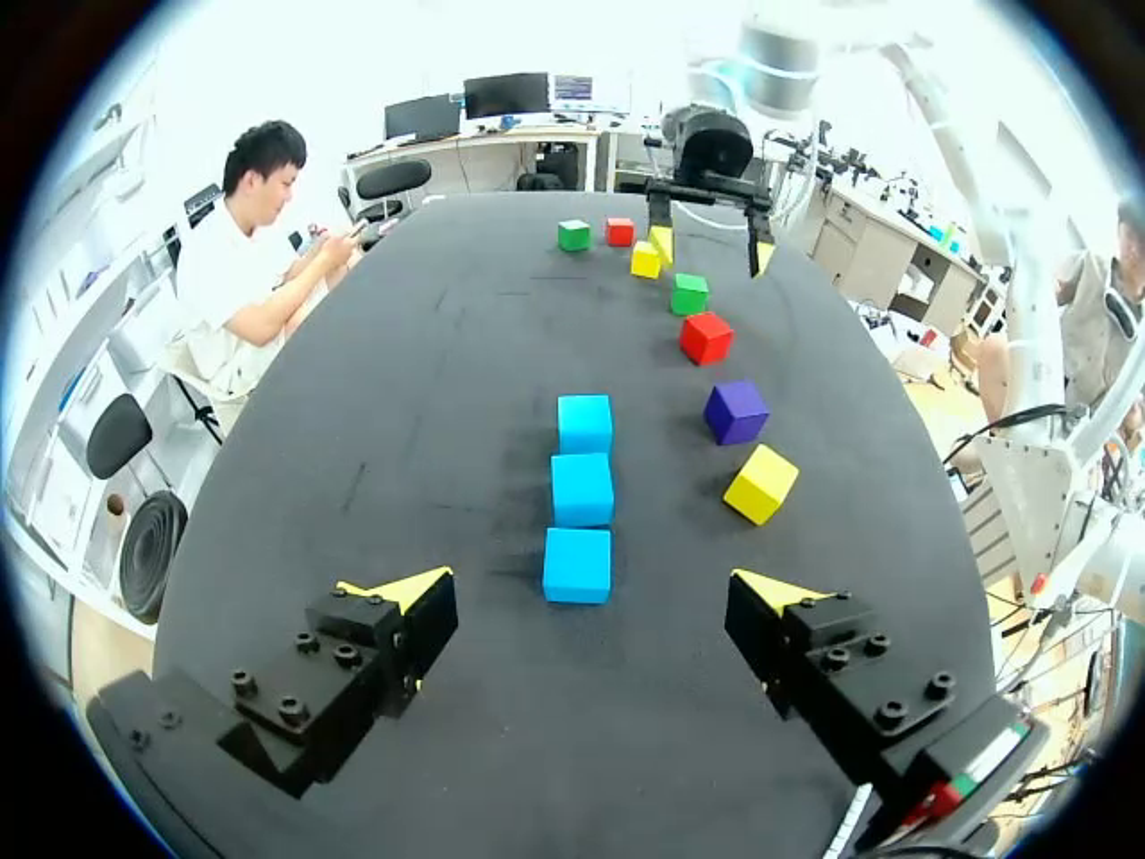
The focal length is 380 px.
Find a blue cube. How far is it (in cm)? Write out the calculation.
Location: (578, 555)
Edge pixels: (545, 564), (609, 567)
Apparent span = √((609 − 545)² + (567 − 564)²) = 64 px
True span ≈ 3.0 cm
Depth = focal length × true span / apparent span = 380 × 3.0 / 64 = 17.8 cm
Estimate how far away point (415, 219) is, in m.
0.53
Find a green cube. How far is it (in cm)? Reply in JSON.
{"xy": [689, 294], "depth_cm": 32.6}
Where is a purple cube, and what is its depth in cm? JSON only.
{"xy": [737, 412], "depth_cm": 22.9}
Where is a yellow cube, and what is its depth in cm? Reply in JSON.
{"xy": [761, 487], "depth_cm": 19.5}
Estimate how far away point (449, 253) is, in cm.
42.3
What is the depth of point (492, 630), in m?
0.17
